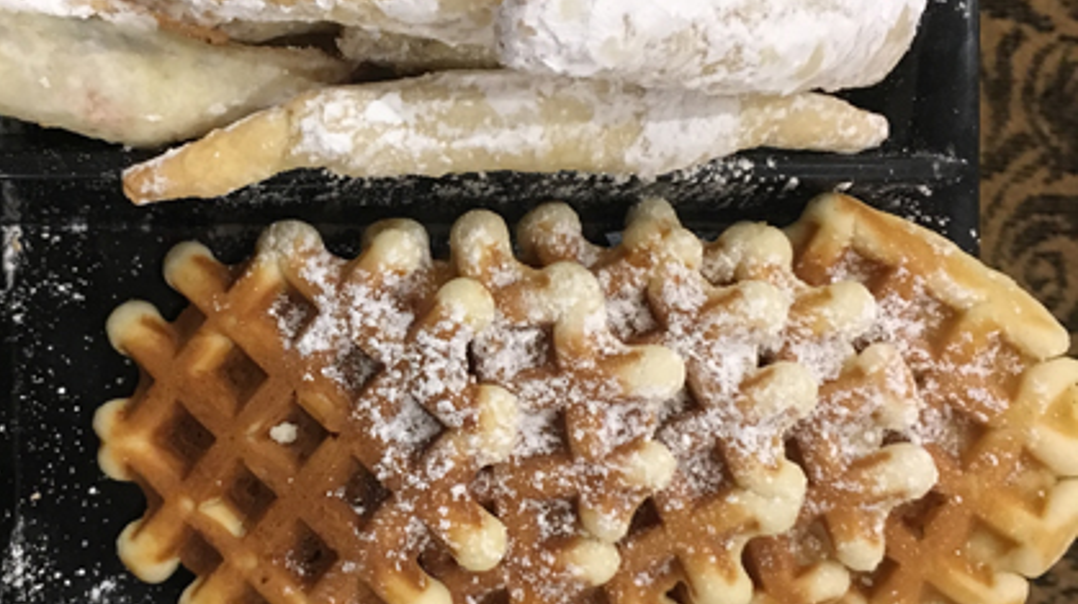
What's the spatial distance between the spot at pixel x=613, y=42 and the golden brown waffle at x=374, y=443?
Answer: 0.085 metres
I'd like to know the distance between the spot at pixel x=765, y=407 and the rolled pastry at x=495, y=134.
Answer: 0.068 metres
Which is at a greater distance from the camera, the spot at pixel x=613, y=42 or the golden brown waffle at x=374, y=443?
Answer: the golden brown waffle at x=374, y=443
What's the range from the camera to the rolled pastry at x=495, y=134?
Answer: 0.283 metres
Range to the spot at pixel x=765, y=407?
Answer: 0.304 metres
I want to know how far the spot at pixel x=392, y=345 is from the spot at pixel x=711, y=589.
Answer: 0.070 metres
